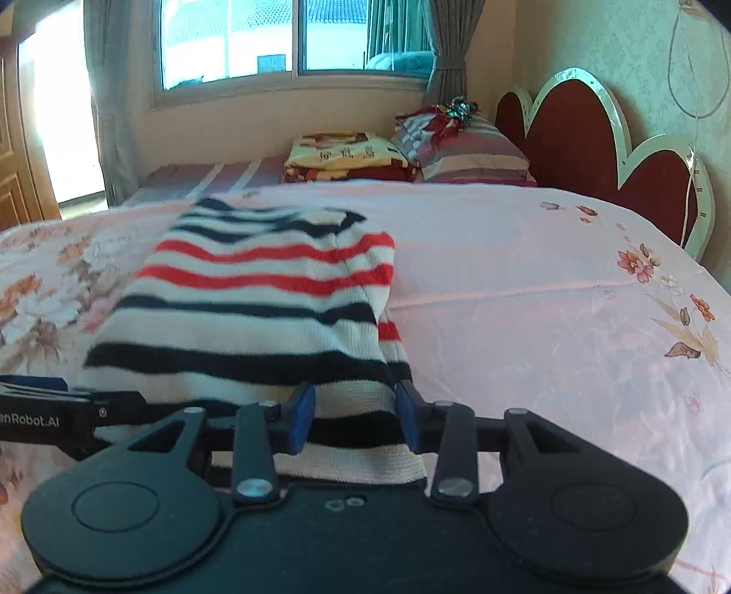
Question: Find the distance between the red scalloped headboard at <576, 132> and the camera. I need it in meters. Tell me briefly.
Answer: I'd say 1.00 metres.

Question: What depth does the camera see the sweater at <256, 292> at (meters)? Tell me briefly.
Answer: 0.22 metres from the camera.

Question: Looking at this photo, what's the depth of pixel <249, 176> (meters)? Tell me briefly.
Answer: About 1.40 metres.

Question: what depth is the striped pillow at <471, 151> at
I need it in meters. Tell me briefly.
Answer: 1.10 metres.

Question: How far is it from the red scalloped headboard at <576, 132> over to the striped pillow at <471, 151> (meters)? Tell me briefly.
Answer: Around 0.47 metres, point to point.

Question: Next, the distance between pixel <372, 540> and the sweater at <256, 292>. I need it in meters. Tell me briefly.
Answer: That's roughly 0.19 metres.

Question: what is distance of pixel <532, 141> to the camera
I need it in meters. Tell me briefly.
Answer: 1.31 metres from the camera.

Question: closer one? pixel <456, 285> / pixel <372, 540>
Tell me briefly.
Answer: Pixel <372, 540> is in front.

